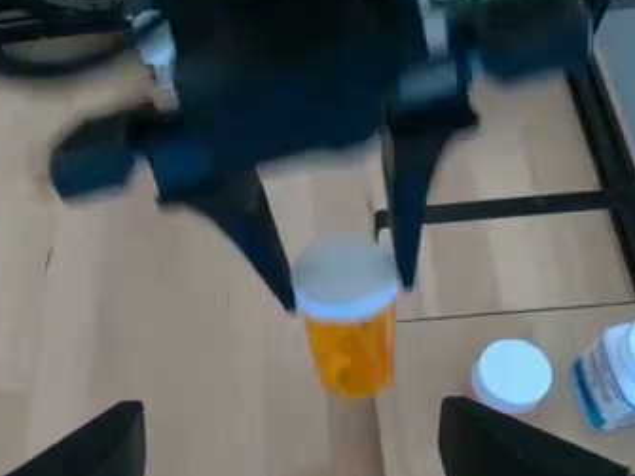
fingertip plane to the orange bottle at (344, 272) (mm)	148
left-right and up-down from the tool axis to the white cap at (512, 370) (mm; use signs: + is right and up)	(135, -82)
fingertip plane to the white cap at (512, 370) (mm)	207
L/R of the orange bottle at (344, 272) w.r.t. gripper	right
